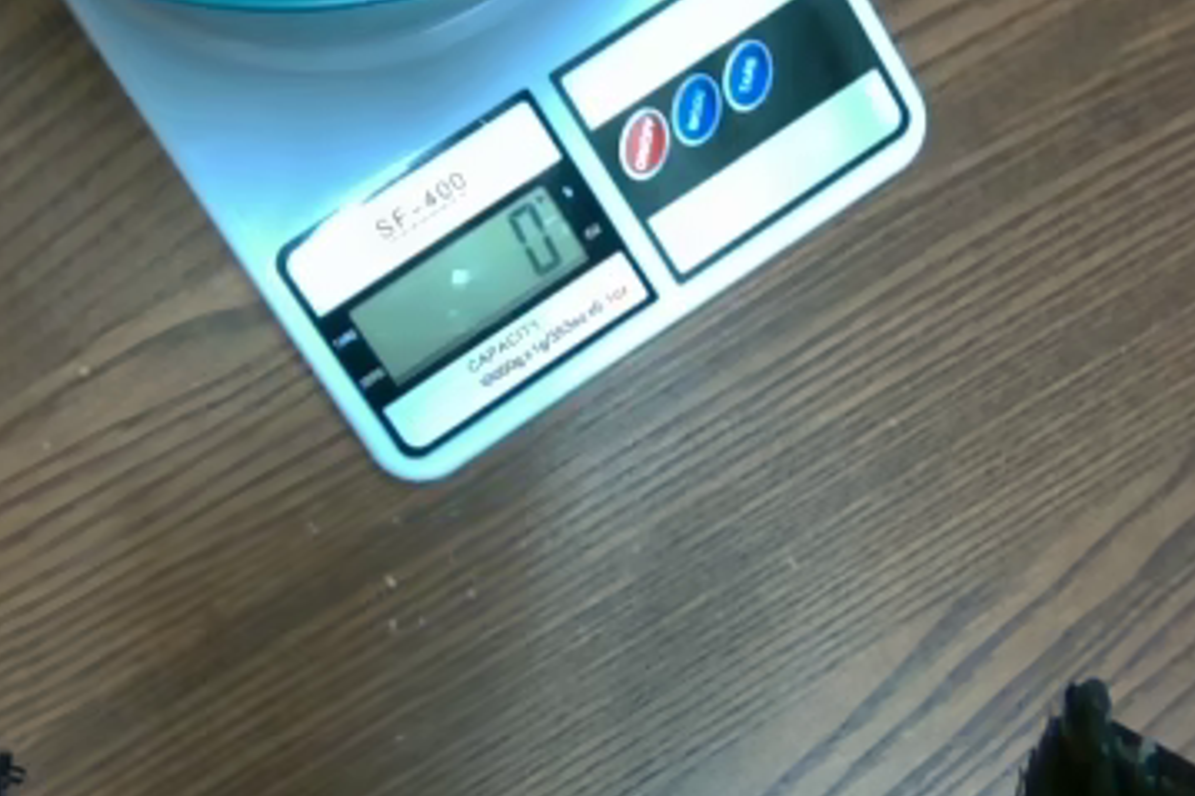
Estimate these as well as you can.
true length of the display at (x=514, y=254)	5.2 cm
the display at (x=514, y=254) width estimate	2.0 cm
